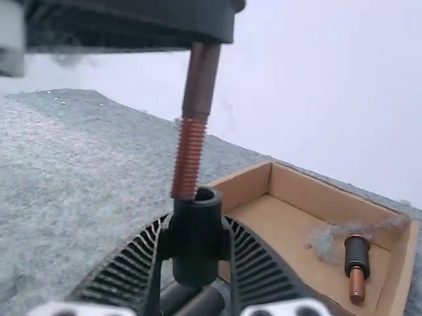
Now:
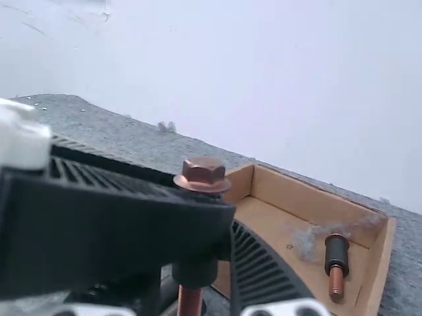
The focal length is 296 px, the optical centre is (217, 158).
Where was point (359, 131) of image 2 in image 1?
[380, 131]
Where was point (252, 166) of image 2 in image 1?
[270, 164]
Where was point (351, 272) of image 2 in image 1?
[372, 275]
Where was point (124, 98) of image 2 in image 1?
[141, 93]
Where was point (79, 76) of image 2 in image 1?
[97, 71]
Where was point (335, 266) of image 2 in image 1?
[356, 267]
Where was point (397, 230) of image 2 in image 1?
[419, 233]
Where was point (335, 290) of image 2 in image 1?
[355, 292]
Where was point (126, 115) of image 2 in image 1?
[143, 110]
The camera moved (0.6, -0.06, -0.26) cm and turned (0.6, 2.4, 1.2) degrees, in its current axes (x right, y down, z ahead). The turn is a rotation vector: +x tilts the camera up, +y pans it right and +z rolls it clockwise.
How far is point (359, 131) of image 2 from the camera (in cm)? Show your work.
Match in image 1: (380, 131)
Lens distortion: small
Corrected for the turn = (380, 131) rotated by (-0.6, -2.4, -1.2) degrees = (364, 131)
Parallax in x = 364 - 359 = 5 px, too small to triangulate
Estimated depth ≈ 42.0 cm
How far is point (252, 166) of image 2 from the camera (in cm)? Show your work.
Match in image 1: (270, 164)
Lens distortion: small
Corrected for the turn = (270, 164) rotated by (-0.6, -2.4, -1.2) degrees = (257, 166)
Parallax in x = 257 - 252 = 5 px, too small to triangulate
Estimated depth ≈ 35.5 cm
